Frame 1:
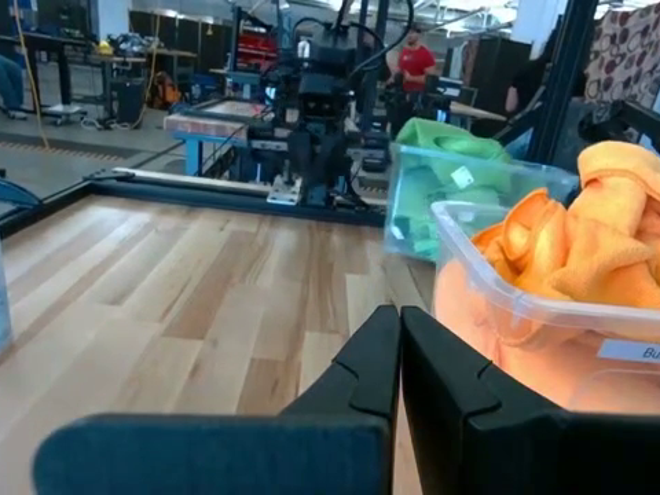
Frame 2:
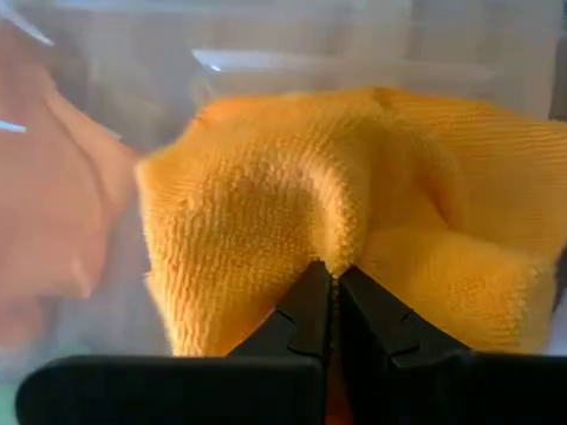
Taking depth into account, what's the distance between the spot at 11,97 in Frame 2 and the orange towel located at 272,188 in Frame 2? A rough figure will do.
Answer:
25cm
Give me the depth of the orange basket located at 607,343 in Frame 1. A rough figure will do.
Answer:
22cm
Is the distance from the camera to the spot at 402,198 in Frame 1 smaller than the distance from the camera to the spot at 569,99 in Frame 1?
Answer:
yep
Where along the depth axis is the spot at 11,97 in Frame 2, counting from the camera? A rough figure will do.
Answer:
27cm
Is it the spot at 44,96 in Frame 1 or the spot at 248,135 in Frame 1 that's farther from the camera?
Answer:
the spot at 44,96 in Frame 1
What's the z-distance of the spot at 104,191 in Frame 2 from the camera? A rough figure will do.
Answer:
26cm
